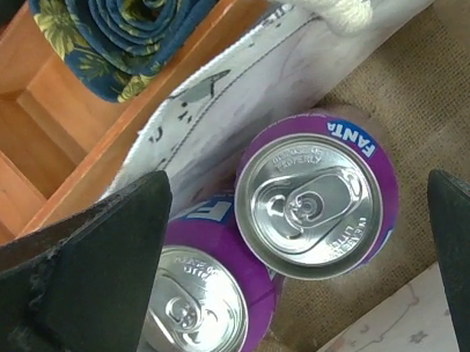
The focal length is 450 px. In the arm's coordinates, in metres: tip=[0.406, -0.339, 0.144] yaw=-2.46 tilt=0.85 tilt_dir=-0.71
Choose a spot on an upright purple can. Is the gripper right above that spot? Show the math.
Upright purple can: at (310, 205)
Going straight down, the gripper lands at: (304, 170)
Error right in the image ≈ 0.003 m
Error up in the image ≈ -0.013 m
Image right, in the arm's axes = (cos(yaw), sin(yaw)) = (cos(-2.46), sin(-2.46)) = (-0.777, -0.630)
Image up, in the arm's axes = (-sin(yaw), cos(yaw)) = (0.630, -0.777)
Move = error right * image right + error up * image up = 0.003 * (-0.777, -0.630) + (-0.013) * (0.630, -0.777) = (-0.011, 0.008) m
Target = tip + move = (0.406, -0.339) + (-0.011, 0.008) = (0.395, -0.331) m
Length of the move = sqrt((-0.011)^2 + 0.008^2) = 0.014 m
Lined up (within 0.02 m)? 0.014 < 0.02, so yes
